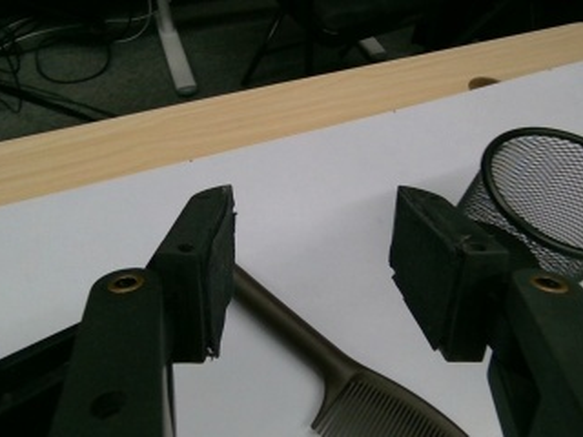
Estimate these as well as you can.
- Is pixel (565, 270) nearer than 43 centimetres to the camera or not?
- Yes
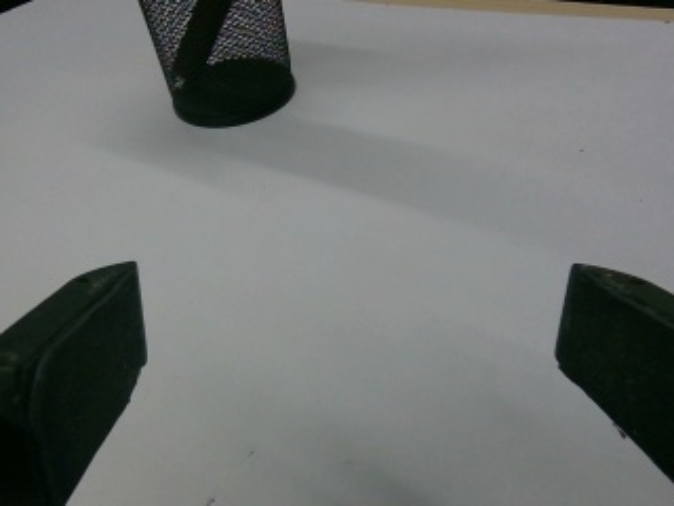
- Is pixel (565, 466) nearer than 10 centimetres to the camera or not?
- No
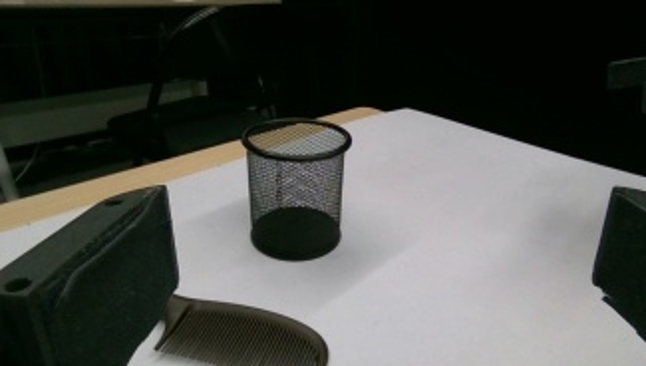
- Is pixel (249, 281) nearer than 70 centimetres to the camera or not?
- Yes
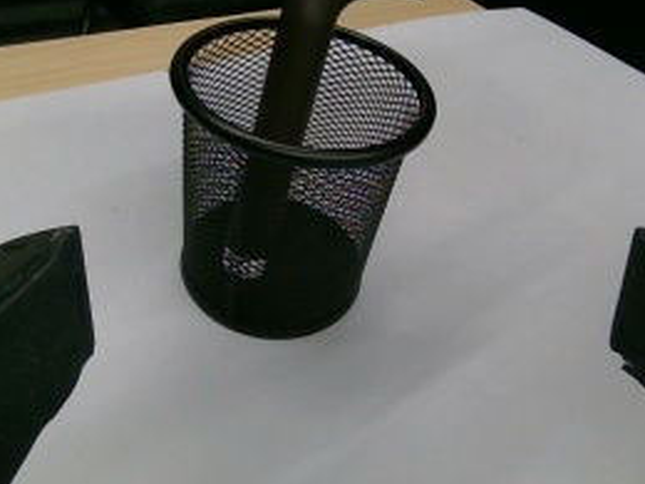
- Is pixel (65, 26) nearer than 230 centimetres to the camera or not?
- Yes
